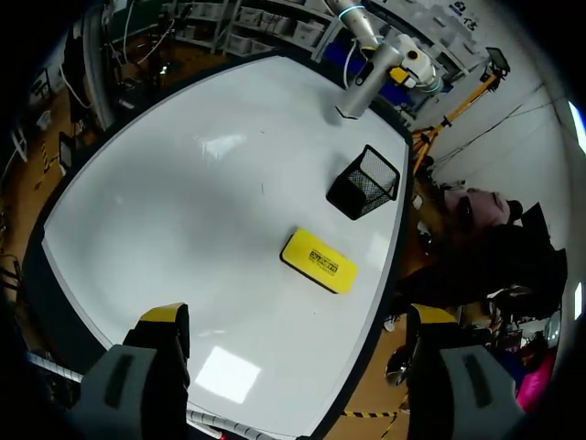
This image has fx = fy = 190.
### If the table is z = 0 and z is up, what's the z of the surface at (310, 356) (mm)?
About 0 millimeters

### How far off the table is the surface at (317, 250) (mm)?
About 21 millimeters

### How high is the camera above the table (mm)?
About 255 millimeters

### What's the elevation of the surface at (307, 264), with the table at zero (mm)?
About 19 millimeters

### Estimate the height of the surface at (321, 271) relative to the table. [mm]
About 23 millimeters

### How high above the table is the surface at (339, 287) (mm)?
About 22 millimeters

